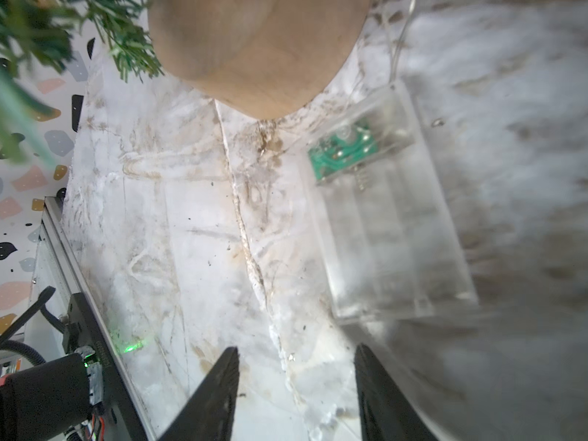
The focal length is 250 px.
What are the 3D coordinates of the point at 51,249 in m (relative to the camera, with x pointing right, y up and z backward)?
(-0.380, -0.042, -0.392)

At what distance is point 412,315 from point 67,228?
0.454 m

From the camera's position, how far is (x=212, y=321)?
17.3cm

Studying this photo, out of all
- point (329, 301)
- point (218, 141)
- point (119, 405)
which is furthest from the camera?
point (119, 405)

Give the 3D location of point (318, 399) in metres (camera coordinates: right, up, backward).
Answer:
(0.012, -0.084, -0.125)

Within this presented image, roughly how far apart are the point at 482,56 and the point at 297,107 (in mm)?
80

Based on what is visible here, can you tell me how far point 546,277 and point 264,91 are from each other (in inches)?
4.98

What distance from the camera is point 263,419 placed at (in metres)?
0.145

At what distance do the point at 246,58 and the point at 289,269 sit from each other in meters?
0.095

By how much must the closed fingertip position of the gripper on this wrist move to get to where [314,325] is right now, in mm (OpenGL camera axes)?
(9, 0, -31)

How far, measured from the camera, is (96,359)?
0.258 m

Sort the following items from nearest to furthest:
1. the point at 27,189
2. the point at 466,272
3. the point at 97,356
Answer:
the point at 466,272, the point at 97,356, the point at 27,189

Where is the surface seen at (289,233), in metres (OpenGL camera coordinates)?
(-0.003, -0.007, -0.137)

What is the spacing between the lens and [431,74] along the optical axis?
98mm

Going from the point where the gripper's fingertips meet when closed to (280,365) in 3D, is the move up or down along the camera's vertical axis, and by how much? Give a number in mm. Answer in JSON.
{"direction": "down", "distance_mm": 26}

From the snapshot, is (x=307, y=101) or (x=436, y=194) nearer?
(x=436, y=194)

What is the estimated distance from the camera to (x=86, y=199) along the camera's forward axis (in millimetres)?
318

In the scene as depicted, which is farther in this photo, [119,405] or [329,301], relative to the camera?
[119,405]

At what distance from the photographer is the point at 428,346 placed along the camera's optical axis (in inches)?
3.84

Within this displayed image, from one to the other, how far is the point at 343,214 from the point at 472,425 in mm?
88

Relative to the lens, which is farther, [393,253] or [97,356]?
[97,356]

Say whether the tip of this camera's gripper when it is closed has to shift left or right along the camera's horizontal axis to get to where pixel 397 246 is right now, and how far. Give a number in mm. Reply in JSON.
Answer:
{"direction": "right", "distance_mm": 42}

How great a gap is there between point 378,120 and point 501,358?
9.6cm

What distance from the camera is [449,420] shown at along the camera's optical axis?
9.3 centimetres

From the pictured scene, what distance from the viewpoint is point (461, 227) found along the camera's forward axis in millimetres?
92

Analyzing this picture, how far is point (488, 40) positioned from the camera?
0.088m

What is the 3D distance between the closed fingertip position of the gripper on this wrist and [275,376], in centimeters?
5.7
